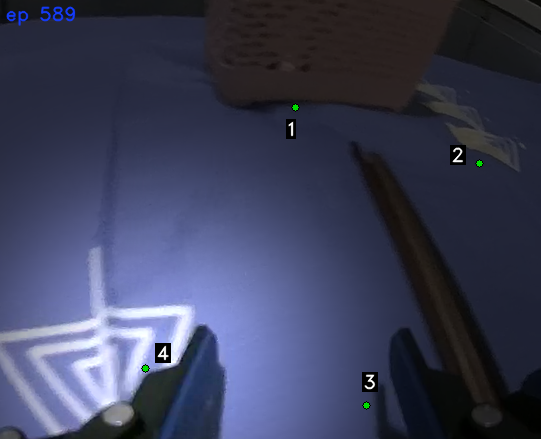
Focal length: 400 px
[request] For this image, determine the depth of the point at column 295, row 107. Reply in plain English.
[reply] The point at column 295, row 107 is at a depth of 0.262 m.
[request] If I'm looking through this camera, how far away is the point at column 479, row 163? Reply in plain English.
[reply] The camera sees the point at column 479, row 163 at a depth of 0.267 m.
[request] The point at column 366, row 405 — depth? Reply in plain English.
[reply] By my estimate, the point at column 366, row 405 is 0.135 m from the camera.
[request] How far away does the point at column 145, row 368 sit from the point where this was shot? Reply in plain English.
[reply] In this image, the depth of the point at column 145, row 368 is roughly 0.130 m.
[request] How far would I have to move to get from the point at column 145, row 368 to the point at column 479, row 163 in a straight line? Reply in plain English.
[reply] The point at column 145, row 368 and the point at column 479, row 163 sit about 0.261 m from each other.
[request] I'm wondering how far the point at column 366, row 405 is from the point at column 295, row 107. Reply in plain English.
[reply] The vector from the point at column 295, row 107 to the point at column 366, row 405 has a length of 0.194 m.
